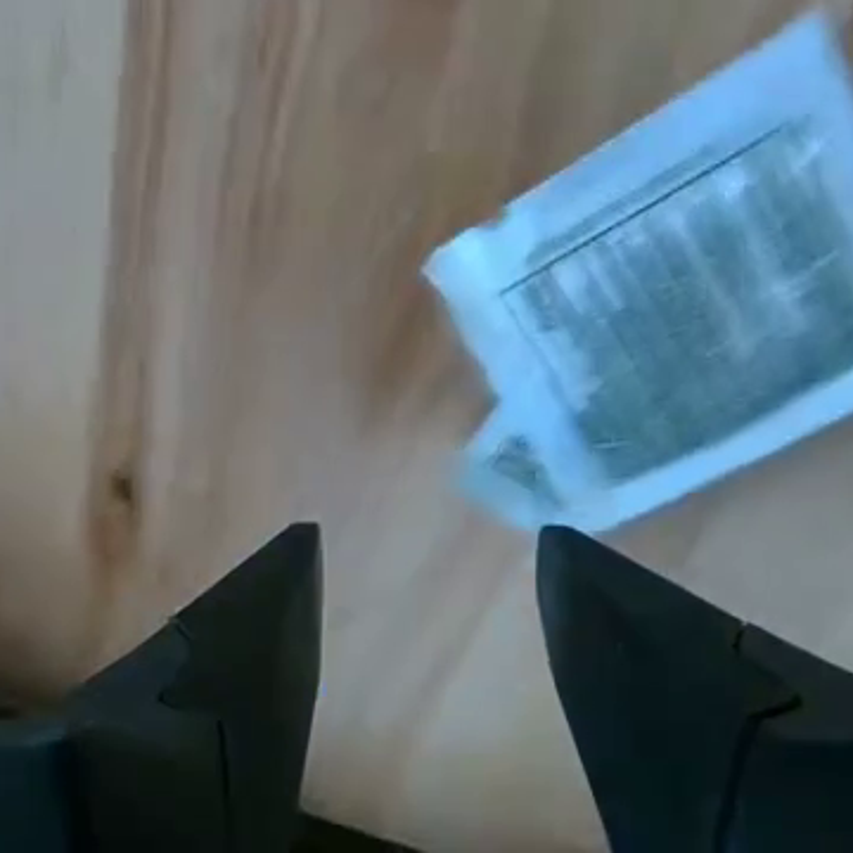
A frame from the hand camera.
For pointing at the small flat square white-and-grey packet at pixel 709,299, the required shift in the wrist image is up.
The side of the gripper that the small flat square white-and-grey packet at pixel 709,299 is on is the right.
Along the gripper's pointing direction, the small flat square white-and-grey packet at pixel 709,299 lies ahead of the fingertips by 6 millimetres.
